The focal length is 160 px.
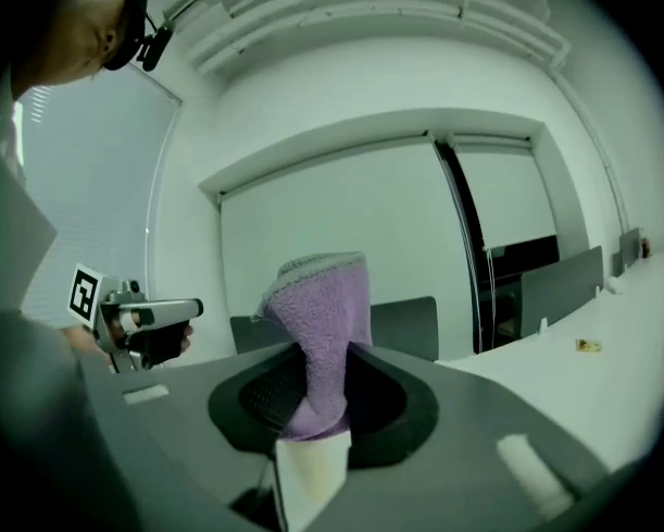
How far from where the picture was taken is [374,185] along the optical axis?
28.10 inches

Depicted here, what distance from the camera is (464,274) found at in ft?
2.05

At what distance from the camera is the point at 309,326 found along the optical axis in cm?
8.5

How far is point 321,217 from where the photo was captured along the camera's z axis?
76.3 centimetres

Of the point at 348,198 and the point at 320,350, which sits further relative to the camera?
the point at 348,198

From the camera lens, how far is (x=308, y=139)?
2.226ft

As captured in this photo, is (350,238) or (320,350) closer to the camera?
(320,350)

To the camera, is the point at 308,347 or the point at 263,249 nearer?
the point at 308,347

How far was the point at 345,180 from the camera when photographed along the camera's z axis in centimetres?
74.3

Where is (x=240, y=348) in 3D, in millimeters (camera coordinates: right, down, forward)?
(-405, 369, 631)

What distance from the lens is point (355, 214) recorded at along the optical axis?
2.396ft

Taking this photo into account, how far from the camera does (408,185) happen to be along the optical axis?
682mm

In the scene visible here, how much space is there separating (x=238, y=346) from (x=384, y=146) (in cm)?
118.1

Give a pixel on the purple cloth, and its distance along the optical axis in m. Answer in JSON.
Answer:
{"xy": [322, 318], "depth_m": 0.088}

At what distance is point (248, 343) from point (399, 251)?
0.76 m

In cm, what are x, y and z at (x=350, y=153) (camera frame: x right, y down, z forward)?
(9.6, -56.9, 73.9)

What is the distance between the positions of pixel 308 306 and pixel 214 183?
114.7 centimetres

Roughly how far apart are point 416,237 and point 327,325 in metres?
0.71
